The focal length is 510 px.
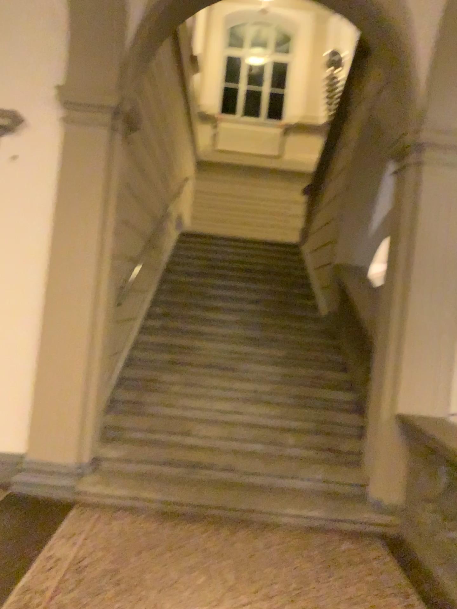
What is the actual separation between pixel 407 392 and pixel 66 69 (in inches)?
137

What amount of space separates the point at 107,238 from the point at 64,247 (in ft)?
1.14

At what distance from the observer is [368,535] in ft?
11.8

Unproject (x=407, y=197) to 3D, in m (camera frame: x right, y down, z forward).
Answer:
(1.36, -0.76, 3.88)

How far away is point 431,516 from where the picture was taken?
322 cm

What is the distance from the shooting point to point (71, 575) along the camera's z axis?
276 cm

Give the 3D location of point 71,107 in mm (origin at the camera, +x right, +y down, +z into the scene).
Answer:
(-1151, -1407, 3770)

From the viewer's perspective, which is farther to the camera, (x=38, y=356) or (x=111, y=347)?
(x=111, y=347)

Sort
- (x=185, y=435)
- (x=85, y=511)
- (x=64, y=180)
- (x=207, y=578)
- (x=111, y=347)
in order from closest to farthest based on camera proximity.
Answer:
1. (x=207, y=578)
2. (x=85, y=511)
3. (x=64, y=180)
4. (x=185, y=435)
5. (x=111, y=347)

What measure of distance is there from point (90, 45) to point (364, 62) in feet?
7.41

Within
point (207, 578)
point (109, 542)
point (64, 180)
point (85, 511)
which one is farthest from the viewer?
point (64, 180)

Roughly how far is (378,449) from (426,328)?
0.98 metres

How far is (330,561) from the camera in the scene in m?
3.22

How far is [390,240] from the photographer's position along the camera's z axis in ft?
13.1

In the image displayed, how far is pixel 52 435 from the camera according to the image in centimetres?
377

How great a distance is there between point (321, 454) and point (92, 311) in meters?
2.19

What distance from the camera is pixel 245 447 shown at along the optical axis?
14.0 ft

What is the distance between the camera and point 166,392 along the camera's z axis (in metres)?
4.93

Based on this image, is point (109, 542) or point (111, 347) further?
point (111, 347)

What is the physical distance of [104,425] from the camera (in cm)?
439

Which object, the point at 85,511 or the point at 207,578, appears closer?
the point at 207,578

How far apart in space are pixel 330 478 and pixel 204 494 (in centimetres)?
101

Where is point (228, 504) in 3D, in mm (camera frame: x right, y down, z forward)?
(7, 1502, 3719)
